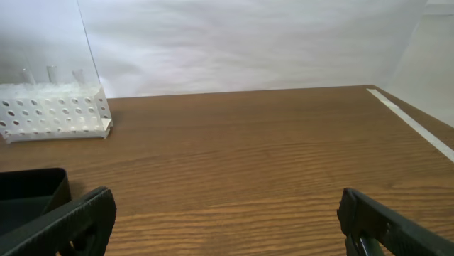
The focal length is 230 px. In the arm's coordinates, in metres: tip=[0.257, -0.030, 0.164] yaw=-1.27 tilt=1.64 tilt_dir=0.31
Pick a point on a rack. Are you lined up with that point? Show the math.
Rack: pixel (53, 109)
Going straight down, the gripper lands: below the picture
Error right in the picture ≈ -0.327 m
Error up in the picture ≈ 0.276 m
Picture right, in the arm's axes = (cos(yaw), sin(yaw)) = (cos(-1.27), sin(-1.27)) = (0.296, -0.955)
Picture up, in the arm's axes = (-sin(yaw), cos(yaw)) = (0.955, 0.296)
Move = error right * picture right + error up * picture up = -0.327 * (0.296, -0.955) + 0.276 * (0.955, 0.296) = (0.167, 0.394) m
Goal = tip + move = (0.257, -0.030) + (0.167, 0.394) = (0.424, 0.364) m
Length of the move = sqrt(0.167^2 + 0.394^2) = 0.428 m
Lined up (within 0.02 m)? 0.428 >= 0.02, so no
